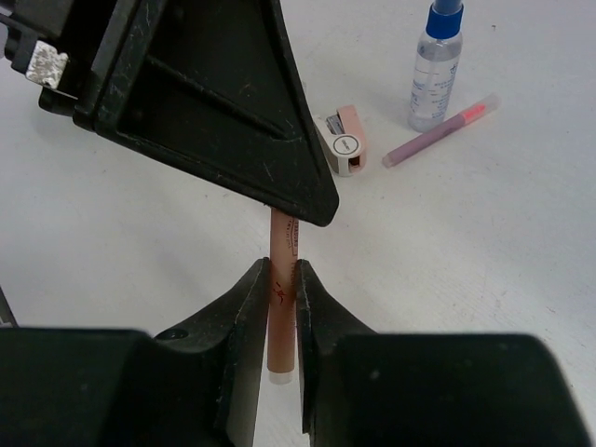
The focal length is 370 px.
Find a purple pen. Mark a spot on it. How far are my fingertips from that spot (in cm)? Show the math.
Where the fingertips would meet: at (282, 269), depth ≈ 14.9 cm
Purple pen: at (485, 106), depth ≈ 32.3 cm
Ahead = object depth − fingertip depth = 32.3 − 14.9 = 17.4 cm
Right of the fingertips ≈ 17.4 cm
Down from the fingertips ≈ -12.6 cm
Total distance = √(ahead² + right² + down²) = √(17.4² + 17.4² + (-12.6)²) = 27.6 cm
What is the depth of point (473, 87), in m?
0.344
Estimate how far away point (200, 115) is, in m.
0.103
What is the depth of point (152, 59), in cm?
9.1
